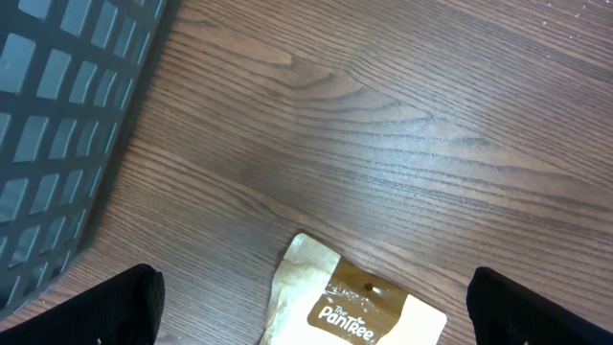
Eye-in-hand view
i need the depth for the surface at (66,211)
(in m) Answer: ~0.221 metres
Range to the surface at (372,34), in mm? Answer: ~265 millimetres
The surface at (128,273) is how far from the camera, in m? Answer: ~0.086 metres
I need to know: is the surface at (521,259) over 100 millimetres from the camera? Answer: yes
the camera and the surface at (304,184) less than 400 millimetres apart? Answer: yes
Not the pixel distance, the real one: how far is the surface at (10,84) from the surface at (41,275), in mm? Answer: ~156 millimetres
